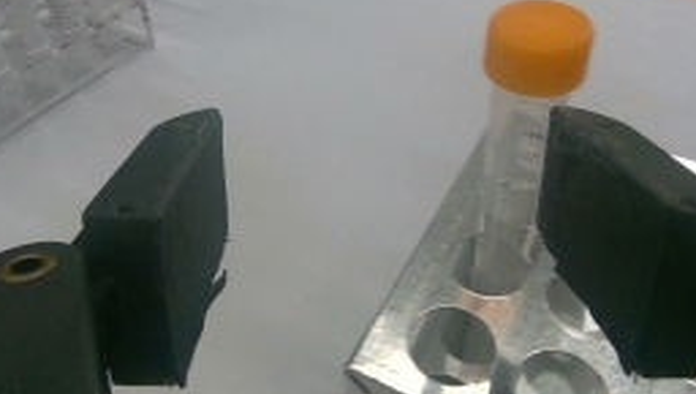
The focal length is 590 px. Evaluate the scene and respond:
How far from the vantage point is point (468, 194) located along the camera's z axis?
0.161 m

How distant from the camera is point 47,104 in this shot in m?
0.307

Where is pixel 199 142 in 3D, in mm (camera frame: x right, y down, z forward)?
(-23, -8, 89)

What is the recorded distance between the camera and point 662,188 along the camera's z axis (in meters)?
0.075

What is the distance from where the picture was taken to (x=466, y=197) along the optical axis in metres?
0.160

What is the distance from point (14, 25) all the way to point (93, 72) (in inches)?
2.11

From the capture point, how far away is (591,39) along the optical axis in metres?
0.114

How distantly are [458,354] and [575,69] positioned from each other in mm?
63

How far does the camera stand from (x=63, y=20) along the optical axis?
0.300 meters

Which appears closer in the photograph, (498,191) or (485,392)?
(485,392)

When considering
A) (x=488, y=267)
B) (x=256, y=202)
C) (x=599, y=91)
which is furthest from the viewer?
(x=599, y=91)

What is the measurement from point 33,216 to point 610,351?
232 millimetres

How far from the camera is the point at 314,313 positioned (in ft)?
0.723

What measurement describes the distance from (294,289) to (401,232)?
5.0 centimetres

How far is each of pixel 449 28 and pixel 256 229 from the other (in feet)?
0.627

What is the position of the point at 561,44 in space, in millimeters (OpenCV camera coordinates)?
(41, -29, 111)

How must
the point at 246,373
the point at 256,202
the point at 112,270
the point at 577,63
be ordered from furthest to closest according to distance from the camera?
the point at 256,202
the point at 246,373
the point at 577,63
the point at 112,270

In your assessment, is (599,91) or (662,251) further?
(599,91)

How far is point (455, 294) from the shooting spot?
5.38 inches

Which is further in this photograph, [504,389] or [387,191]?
[387,191]

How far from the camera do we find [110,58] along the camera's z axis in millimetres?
338

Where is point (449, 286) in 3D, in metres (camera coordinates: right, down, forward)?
(0.024, 0.020, 0.139)

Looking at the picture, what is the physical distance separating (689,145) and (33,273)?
0.293 metres
